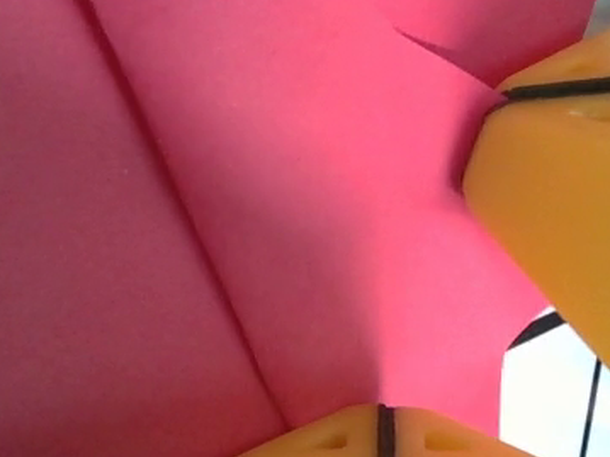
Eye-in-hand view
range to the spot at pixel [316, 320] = 83 mm
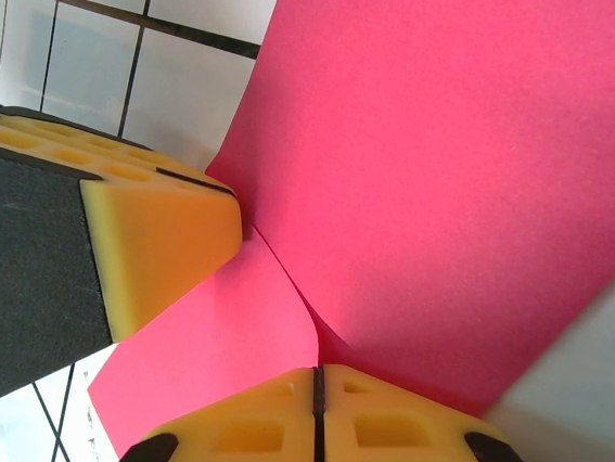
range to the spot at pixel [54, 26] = 221 mm
